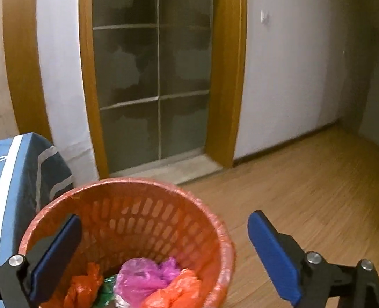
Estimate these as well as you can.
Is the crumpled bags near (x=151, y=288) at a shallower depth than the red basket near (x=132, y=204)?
yep
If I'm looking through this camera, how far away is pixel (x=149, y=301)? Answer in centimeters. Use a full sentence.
From where the picture was taken, pixel (x=149, y=301) is about 27.1 centimeters away.
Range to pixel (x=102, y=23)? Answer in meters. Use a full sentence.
From the lens, pixel (x=102, y=23) is about 1.032 meters away.
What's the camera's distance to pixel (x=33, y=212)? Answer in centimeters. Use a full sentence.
Pixel (x=33, y=212) appears at a camera distance of 32.0 centimeters.
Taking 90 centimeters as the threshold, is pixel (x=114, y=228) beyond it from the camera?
nope
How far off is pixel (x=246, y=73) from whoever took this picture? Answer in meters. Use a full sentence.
The distance from the camera to pixel (x=246, y=73) is 1.452 meters.
